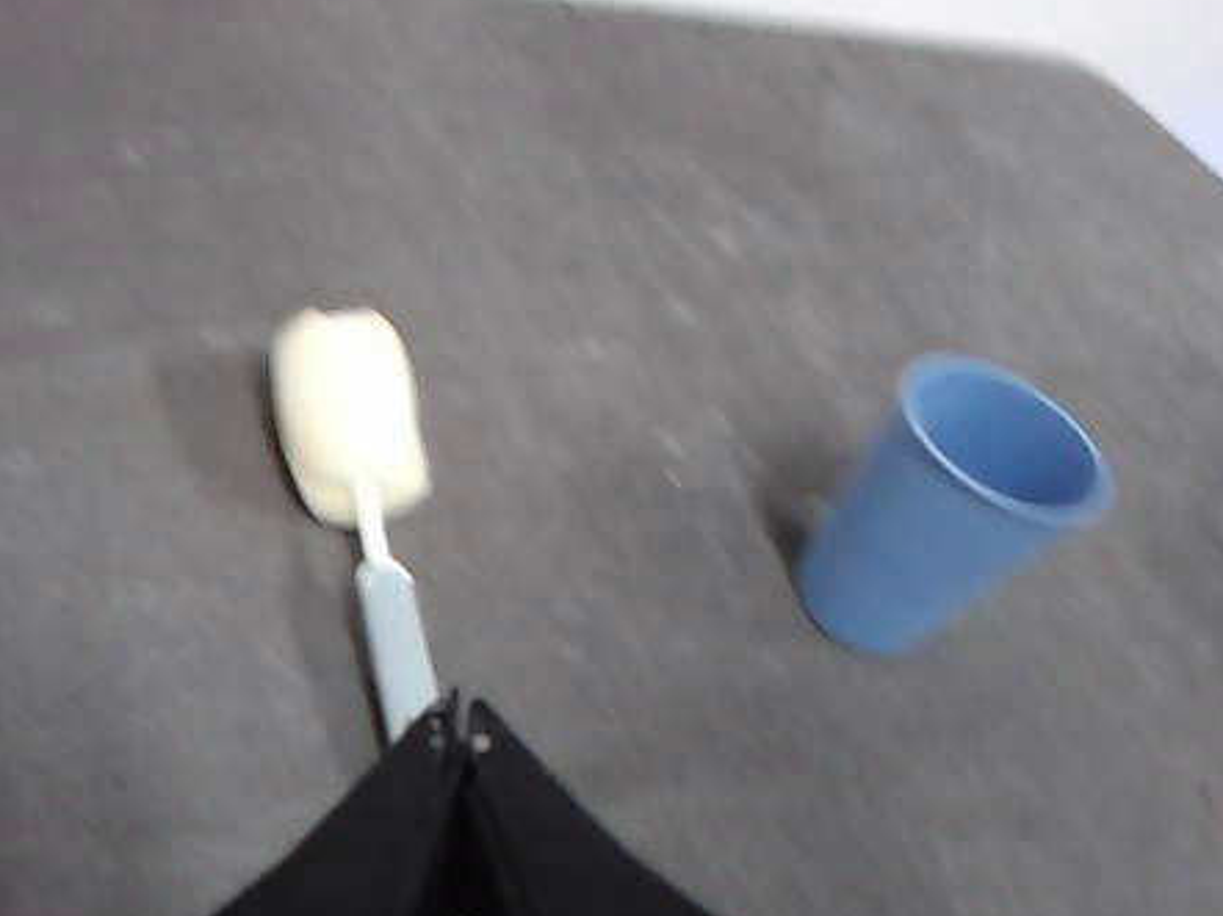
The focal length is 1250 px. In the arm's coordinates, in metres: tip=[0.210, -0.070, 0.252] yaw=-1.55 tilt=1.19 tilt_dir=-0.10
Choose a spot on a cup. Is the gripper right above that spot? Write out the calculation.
Cup: at (953, 507)
Going straight down, the gripper lands: below the image
Offset right in the image ≈ 0.227 m
Offset up in the image ≈ 0.242 m
Image right, in the arm's axes = (cos(yaw), sin(yaw)) = (cos(-1.55), sin(-1.55)) = (0.021, -1.000)
Image up, in the arm's axes = (-sin(yaw), cos(yaw)) = (1.000, 0.021)
Move = offset right * image right + offset up * image up = 0.227 * (0.021, -1.000) + 0.242 * (1.000, 0.021) = (0.247, -0.222) m
Goal = tip + move = (0.210, -0.070) + (0.247, -0.222) = (0.457, -0.292) m
Length of the move = sqrt(0.247^2 + (-0.222)^2) = 0.332 m
Lined up (within 0.02 m)? 0.332 >= 0.02, so no
